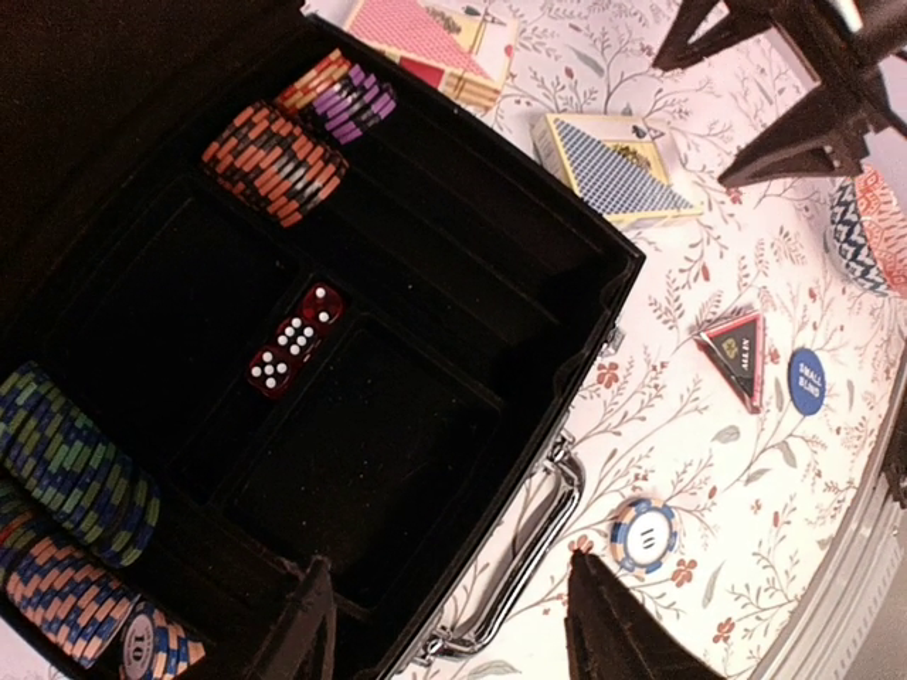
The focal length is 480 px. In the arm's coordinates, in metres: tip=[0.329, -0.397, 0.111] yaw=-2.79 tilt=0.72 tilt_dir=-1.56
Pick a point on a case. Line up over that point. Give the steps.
Case: pixel (483, 282)
Spot straight below the gripper: (383, 513)
Error right in the image ≈ 0.038 m
Error up in the image ≈ 0.096 m
Image right, in the arm's axes = (cos(yaw), sin(yaw)) = (cos(-2.79), sin(-2.79)) = (-0.939, -0.344)
Image up, in the arm's axes = (-sin(yaw), cos(yaw)) = (0.344, -0.939)
Move = error right × image right + error up × image up = 0.038 × (-0.939, -0.344) + 0.096 × (0.344, -0.939) = (-0.003, -0.103) m
Target = tip + move = (0.329, -0.397) + (-0.003, -0.103) = (0.326, -0.500) m
Distance to move = √((-0.003)² + (-0.103)²) = 0.103 m
Lined up already (within 0.02 m)? 0.103 ≥ 0.02, so no
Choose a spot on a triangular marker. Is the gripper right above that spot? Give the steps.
Triangular marker: pixel (731, 343)
Spot straight below the gripper: (383, 513)
Error right in the image ≈ 0.201 m
Error up in the image ≈ 0.081 m
Image right, in the arm's axes = (cos(yaw), sin(yaw)) = (cos(-2.79), sin(-2.79)) = (-0.939, -0.344)
Image up, in the arm's axes = (-sin(yaw), cos(yaw)) = (0.344, -0.939)
Move = error right × image right + error up × image up = 0.201 × (-0.939, -0.344) + 0.081 × (0.344, -0.939) = (-0.161, -0.145) m
Target = tip + move = (0.329, -0.397) + (-0.161, -0.145) = (0.168, -0.542) m
Distance to move = √((-0.161)² + (-0.145)²) = 0.217 m
Lined up (within 0.02 m)? 0.217 ≥ 0.02, so no
